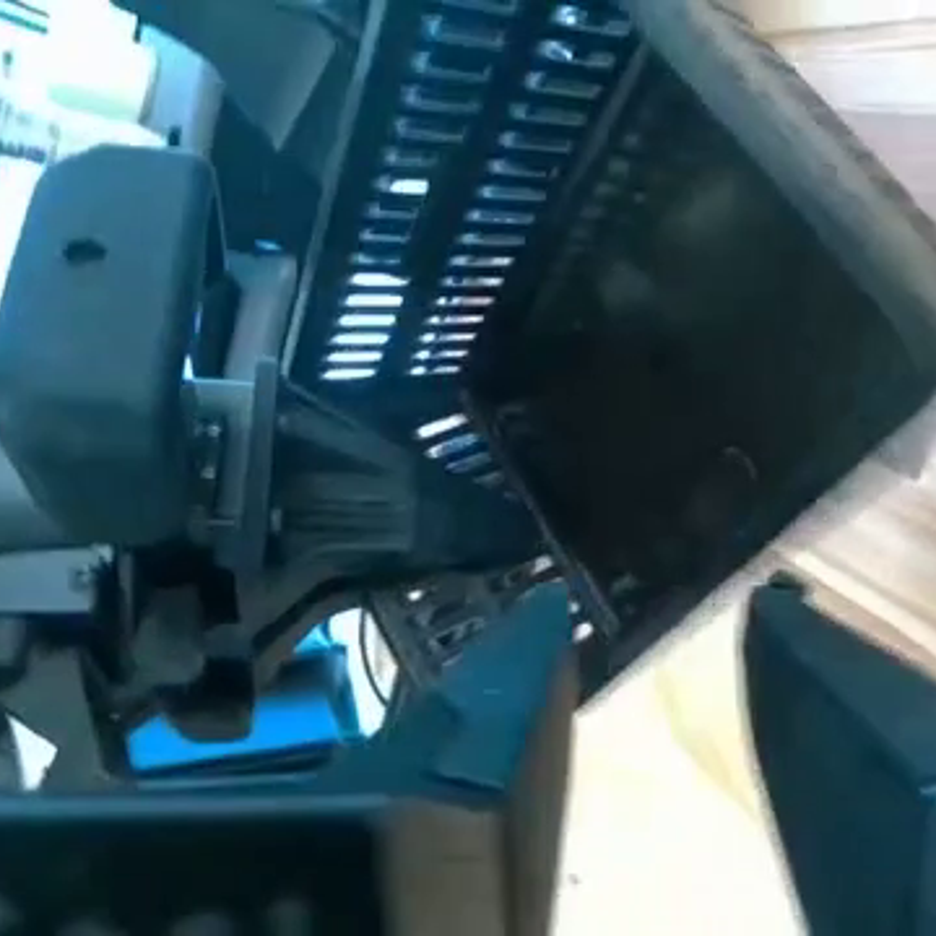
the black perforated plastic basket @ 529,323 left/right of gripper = Left
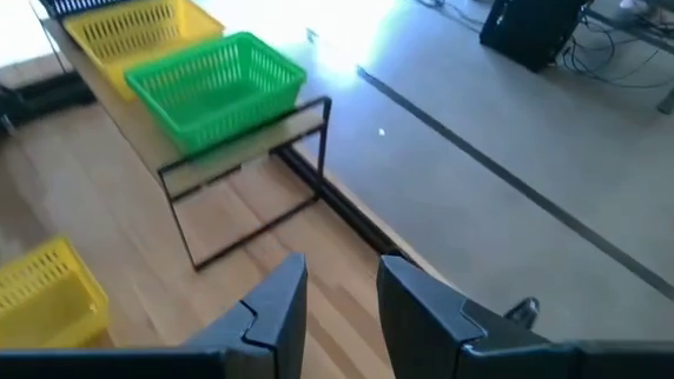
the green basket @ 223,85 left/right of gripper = Left
